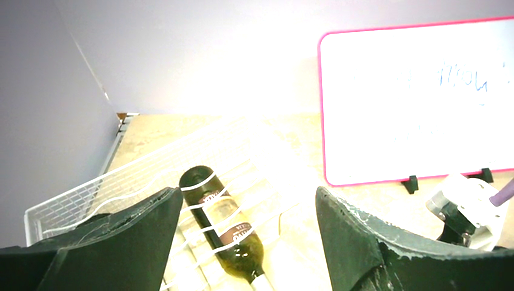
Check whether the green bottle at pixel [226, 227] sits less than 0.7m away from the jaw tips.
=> Yes.
